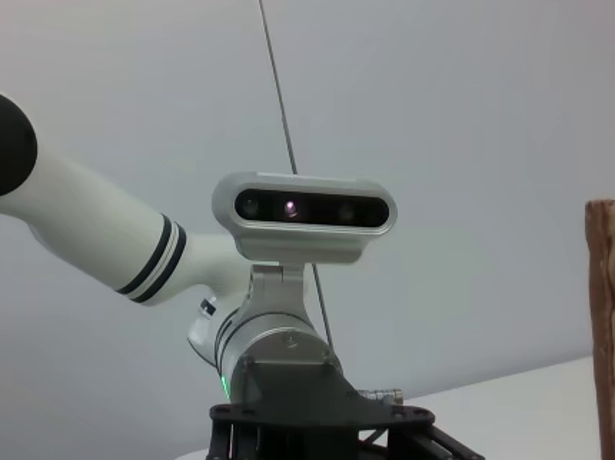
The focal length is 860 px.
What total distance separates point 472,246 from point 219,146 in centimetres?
29.0

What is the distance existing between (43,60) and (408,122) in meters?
0.37

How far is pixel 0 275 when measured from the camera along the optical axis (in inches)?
33.53

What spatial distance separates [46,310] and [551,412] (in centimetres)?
49.0

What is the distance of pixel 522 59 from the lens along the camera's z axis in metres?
0.93

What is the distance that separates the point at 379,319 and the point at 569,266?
217mm

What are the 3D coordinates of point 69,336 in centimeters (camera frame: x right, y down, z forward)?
(-23.8, 10.7, 86.4)

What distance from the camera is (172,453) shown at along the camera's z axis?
88.1 centimetres

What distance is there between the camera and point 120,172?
86.5cm

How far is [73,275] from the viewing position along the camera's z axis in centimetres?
86.3

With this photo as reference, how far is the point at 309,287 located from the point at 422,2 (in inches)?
12.60

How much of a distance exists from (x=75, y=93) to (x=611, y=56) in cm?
56.5

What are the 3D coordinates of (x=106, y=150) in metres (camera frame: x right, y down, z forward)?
(-0.200, -0.079, 0.862)

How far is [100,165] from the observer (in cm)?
86.2

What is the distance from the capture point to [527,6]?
93.1 cm

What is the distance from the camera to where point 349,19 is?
89.9cm

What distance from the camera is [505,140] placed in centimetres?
93.4

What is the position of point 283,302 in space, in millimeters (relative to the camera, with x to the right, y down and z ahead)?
(-15, 45, 537)
